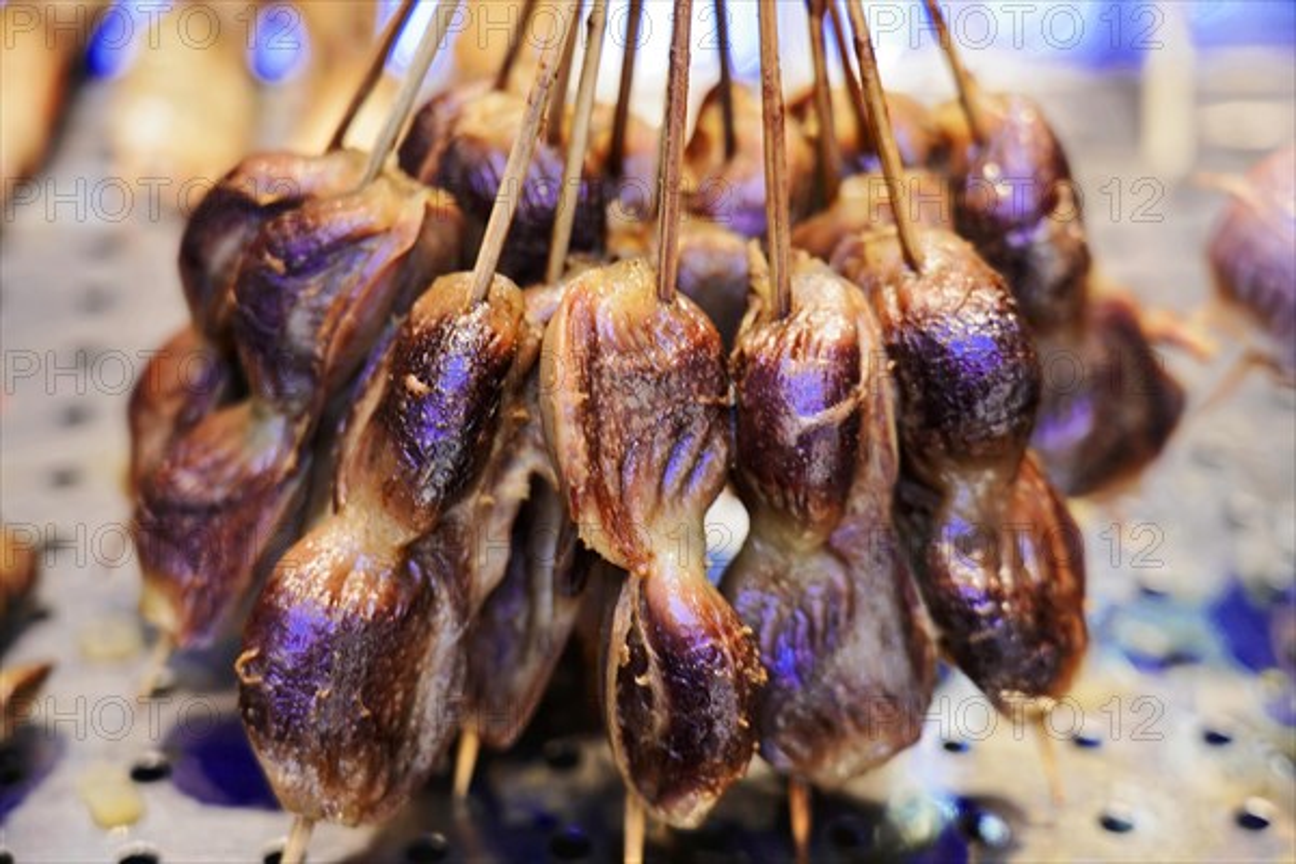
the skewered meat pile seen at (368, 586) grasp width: 3cm
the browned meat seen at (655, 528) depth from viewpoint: 33cm
